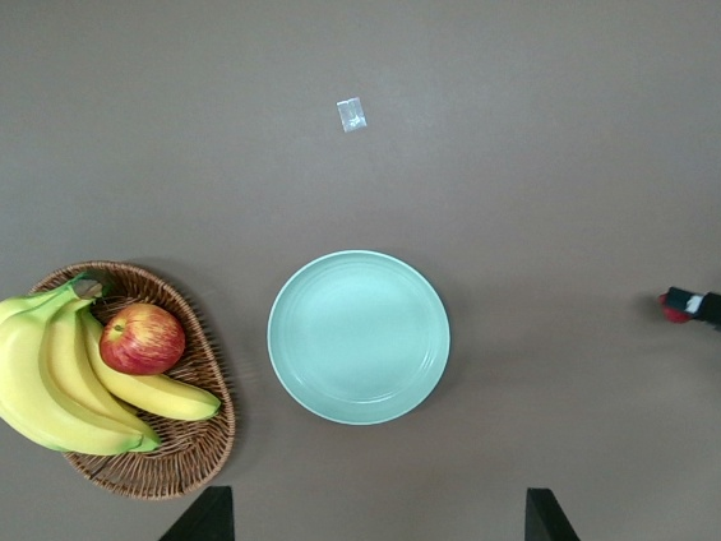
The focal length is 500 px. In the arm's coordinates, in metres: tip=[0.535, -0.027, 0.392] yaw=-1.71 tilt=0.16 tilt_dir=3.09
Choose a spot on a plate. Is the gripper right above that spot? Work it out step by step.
Plate: pixel (359, 334)
Going straight down, the gripper lands at: (397, 282)
Error right in the picture: about -0.045 m
Error up in the picture: about -0.059 m
Picture right, in the arm's axes = (cos(yaw), sin(yaw)) = (cos(-1.71), sin(-1.71)) = (-0.139, -0.990)
Picture up, in the arm's axes = (-sin(yaw), cos(yaw)) = (0.990, -0.139)
Move = error right * picture right + error up * picture up = -0.045 * (-0.139, -0.990) + (-0.059) * (0.990, -0.139) = (-0.052, 0.053) m
Goal = tip + move = (0.535, -0.027) + (-0.052, 0.053) = (0.483, 0.026) m
Distance to move = sqrt((-0.052)^2 + 0.053^2) = 0.074 m
Lined up (within 0.02 m)? 0.074 >= 0.02, so no
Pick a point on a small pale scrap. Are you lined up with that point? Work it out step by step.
Small pale scrap: pixel (350, 109)
Going straight down, the gripper lands at: (397, 282)
Error right in the picture: about -0.044 m
Error up in the picture: about 0.181 m
Picture right, in the arm's axes = (cos(yaw), sin(yaw)) = (cos(-1.71), sin(-1.71)) = (-0.139, -0.990)
Picture up, in the arm's axes = (-sin(yaw), cos(yaw)) = (0.990, -0.139)
Move = error right * picture right + error up * picture up = -0.044 * (-0.139, -0.990) + 0.181 * (0.990, -0.139) = (0.185, 0.018) m
Goal = tip + move = (0.535, -0.027) + (0.185, 0.018) = (0.720, -0.009) m
Distance to move = sqrt(0.185^2 + 0.018^2) = 0.186 m
Lined up (within 0.02 m)? 0.186 >= 0.02, so no
